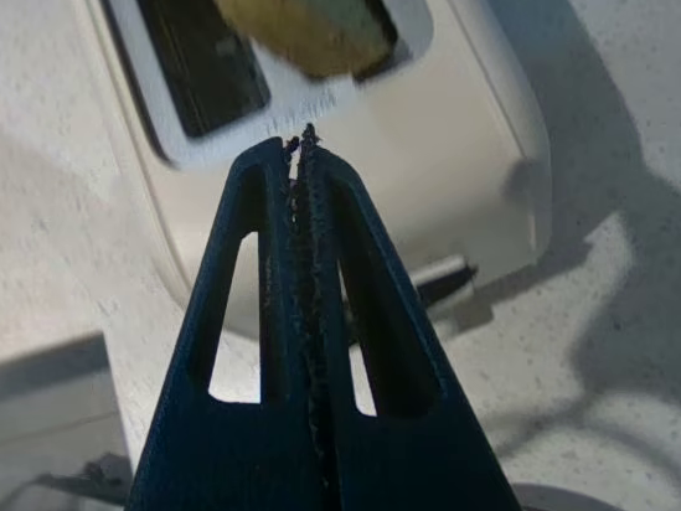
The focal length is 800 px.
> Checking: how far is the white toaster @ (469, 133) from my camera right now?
Its depth is about 235 mm.
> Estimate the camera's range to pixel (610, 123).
Its depth is about 391 mm.
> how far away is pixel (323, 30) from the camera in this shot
Looks like 227 mm.
